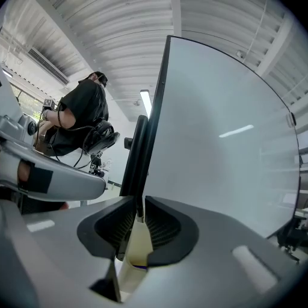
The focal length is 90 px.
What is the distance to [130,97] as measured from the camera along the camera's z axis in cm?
238.2

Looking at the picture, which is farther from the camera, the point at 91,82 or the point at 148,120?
the point at 91,82

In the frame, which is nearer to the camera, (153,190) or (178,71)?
(153,190)

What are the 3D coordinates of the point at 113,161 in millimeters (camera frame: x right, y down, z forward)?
(-1382, 264, 2890)

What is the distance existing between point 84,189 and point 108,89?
277.6 centimetres

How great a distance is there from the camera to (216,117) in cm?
19.1

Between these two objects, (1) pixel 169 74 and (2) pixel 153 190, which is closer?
(2) pixel 153 190

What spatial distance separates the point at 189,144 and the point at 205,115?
0.087 m

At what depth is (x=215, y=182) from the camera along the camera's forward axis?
0.551 feet

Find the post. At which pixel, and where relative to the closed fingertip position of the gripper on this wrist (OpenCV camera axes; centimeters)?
[139,156], offset (-0.2, -4.8, 5.1)

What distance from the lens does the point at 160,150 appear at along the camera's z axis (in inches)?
6.62

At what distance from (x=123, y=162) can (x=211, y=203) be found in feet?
9.962

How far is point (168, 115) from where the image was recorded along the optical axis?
0.180 m

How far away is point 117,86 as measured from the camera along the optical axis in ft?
6.457

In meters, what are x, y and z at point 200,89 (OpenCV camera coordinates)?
(0.128, -0.168, 0.200)

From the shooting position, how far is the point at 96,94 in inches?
16.49

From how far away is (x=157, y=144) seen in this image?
169 mm

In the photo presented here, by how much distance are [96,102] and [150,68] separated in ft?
5.786
